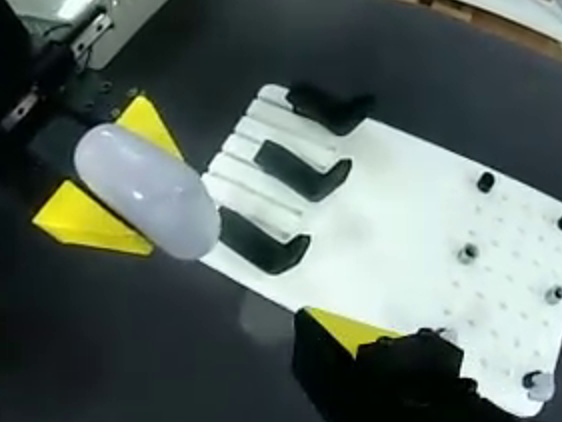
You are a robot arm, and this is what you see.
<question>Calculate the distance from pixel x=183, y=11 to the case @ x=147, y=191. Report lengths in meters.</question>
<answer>0.371 m</answer>
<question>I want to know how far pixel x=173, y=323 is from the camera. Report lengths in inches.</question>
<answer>10.3 in</answer>
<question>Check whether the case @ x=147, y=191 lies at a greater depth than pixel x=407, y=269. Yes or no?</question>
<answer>No</answer>
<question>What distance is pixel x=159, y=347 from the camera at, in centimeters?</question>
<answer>25.5 cm</answer>
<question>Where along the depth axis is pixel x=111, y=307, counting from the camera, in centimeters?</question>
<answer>26.6 cm</answer>
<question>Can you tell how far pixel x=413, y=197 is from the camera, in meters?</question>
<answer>0.294 m</answer>
